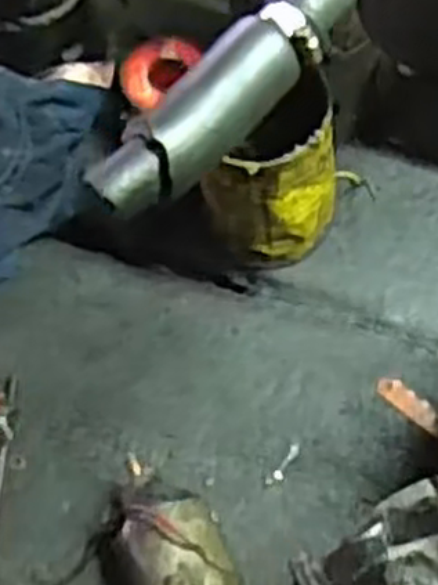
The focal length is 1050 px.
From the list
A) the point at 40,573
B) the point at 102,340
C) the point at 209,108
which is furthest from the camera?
the point at 102,340

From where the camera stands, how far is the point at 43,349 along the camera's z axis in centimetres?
59.7

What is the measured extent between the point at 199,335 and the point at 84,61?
177 millimetres

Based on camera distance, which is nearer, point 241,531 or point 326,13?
point 326,13

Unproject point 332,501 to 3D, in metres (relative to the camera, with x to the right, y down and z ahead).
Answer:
(0.060, 0.110, 0.551)

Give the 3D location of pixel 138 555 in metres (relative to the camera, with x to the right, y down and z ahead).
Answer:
(-0.037, 0.123, 0.500)

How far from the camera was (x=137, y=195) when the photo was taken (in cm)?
35.9

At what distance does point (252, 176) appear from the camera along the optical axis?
0.517 m

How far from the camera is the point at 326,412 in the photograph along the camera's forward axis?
56.9cm

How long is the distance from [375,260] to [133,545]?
0.213 m

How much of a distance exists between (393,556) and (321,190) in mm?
207

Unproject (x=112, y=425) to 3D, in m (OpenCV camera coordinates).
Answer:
(-0.057, 0.072, 0.579)

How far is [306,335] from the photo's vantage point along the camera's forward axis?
0.589 meters

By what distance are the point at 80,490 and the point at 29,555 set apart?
0.134ft

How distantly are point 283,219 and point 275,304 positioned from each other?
0.206ft

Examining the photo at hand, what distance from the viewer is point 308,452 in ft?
1.846

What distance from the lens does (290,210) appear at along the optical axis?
553mm

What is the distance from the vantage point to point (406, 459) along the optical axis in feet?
1.815

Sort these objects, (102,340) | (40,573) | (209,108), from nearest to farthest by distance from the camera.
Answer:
(209,108)
(40,573)
(102,340)

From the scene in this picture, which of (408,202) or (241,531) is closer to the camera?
(241,531)

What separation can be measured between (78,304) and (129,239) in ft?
0.190

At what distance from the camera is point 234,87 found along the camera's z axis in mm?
366

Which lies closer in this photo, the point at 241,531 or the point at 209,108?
the point at 209,108
